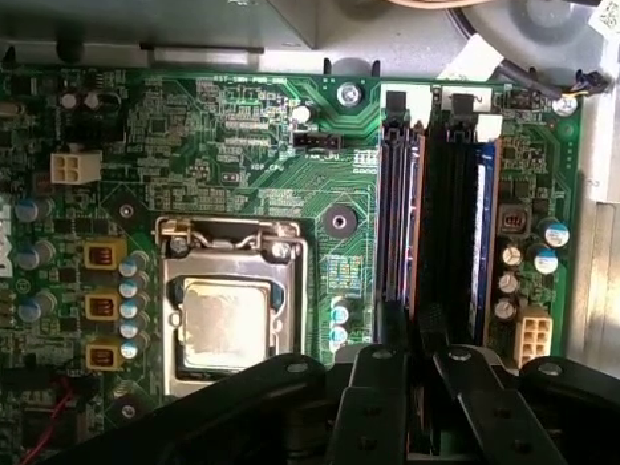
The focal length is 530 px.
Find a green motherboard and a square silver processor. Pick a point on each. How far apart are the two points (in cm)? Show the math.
Green motherboard: at (158, 230), depth ≈ 17.9 cm
Square silver processor: at (226, 319), depth ≈ 18.2 cm
Offset across the image ≈ 3.8 cm
Depth offset = 18.2 − 17.9 = 0.3 cm
Straight-line distance = √(offset across the image² + depth offset²) = √(3.8² + 0.3²) = 3.8 cm
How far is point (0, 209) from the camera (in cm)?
18.5
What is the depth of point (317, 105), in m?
0.18
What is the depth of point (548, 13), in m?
0.18
